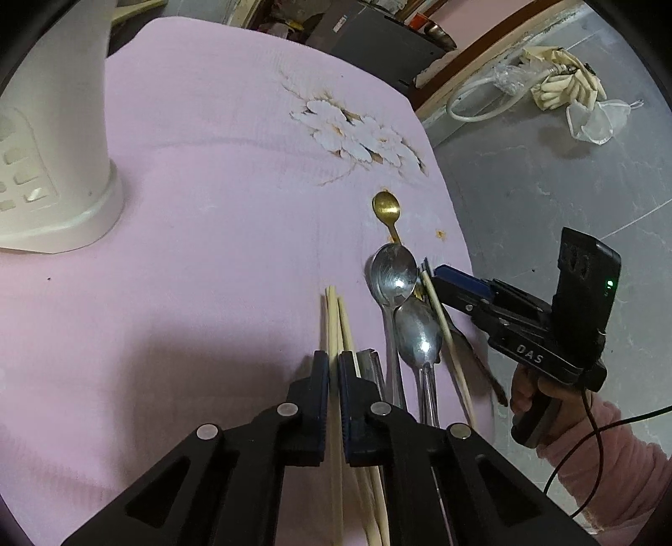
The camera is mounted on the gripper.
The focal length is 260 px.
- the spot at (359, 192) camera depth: 0.205 metres
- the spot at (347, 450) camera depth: 0.067 metres
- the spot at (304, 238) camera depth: 0.163 metres
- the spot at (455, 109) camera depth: 0.658 metres
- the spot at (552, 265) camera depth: 0.474 metres
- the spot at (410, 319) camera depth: 0.177 metres
